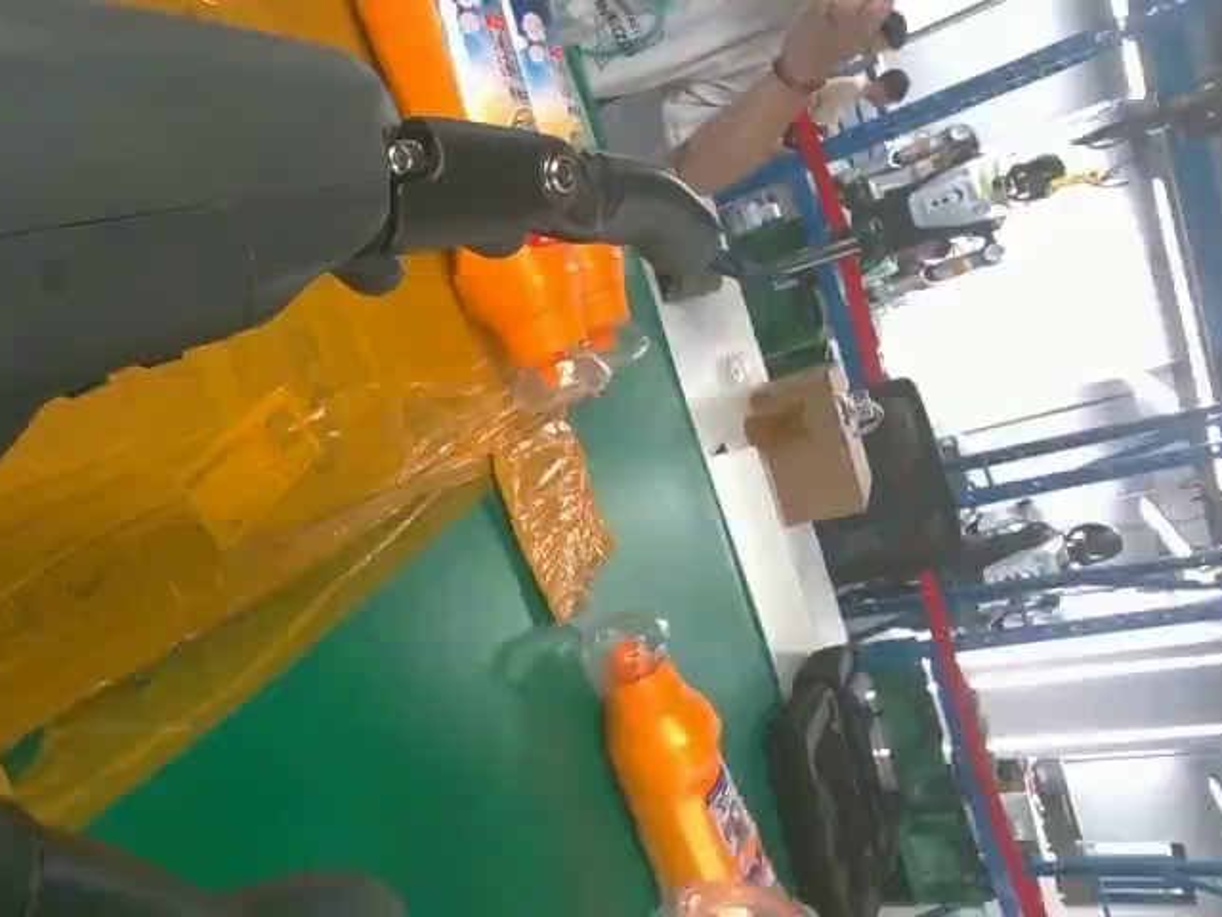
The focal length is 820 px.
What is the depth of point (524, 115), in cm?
49.4
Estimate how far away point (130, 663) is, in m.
0.26
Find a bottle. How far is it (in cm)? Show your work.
Position in the image: (694, 822)
Edges: (620, 780), (720, 745)
Span in the image = √((720 - 620)² + (780 - 745)²) = 106 px
Physical span ≈ 6.9 cm
Distance from the camera = focal length × physical span / span in the image = 820 × 6.9 / 106 = 53.4 cm
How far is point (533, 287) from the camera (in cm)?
46.7
